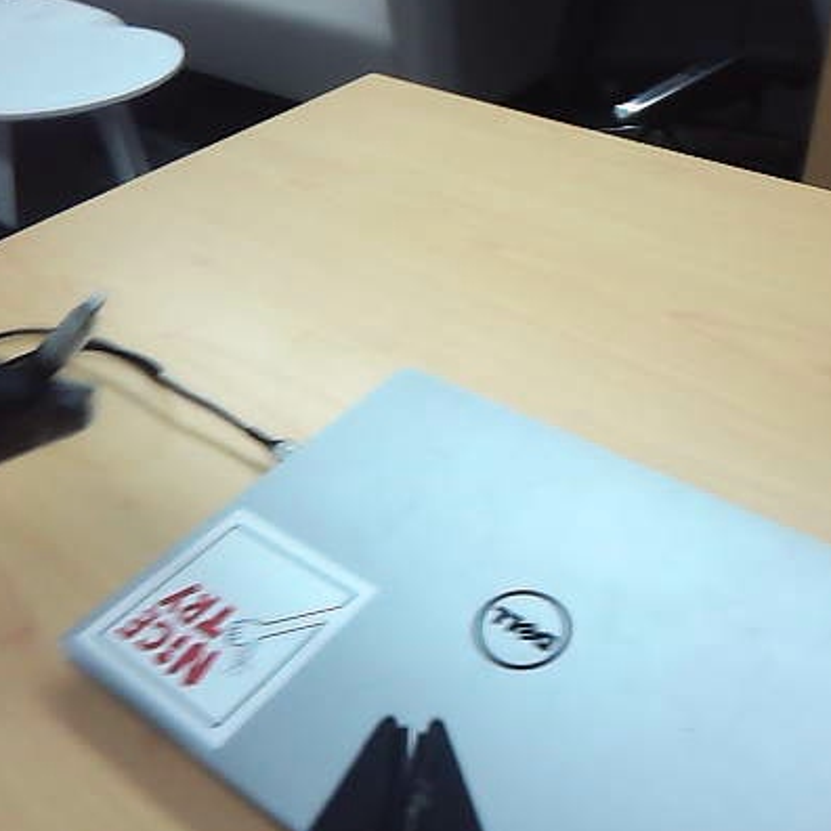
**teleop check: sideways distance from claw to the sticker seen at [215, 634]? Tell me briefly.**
For the sticker seen at [215, 634]: 0.118 m to the left.

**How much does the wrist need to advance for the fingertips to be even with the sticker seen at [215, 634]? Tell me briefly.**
0.225 m or so.

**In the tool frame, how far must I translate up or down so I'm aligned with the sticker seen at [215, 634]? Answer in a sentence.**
The TCP, moving up or down in the gripper frame to center on the sticker seen at [215, 634], needs to go 0.217 m down.

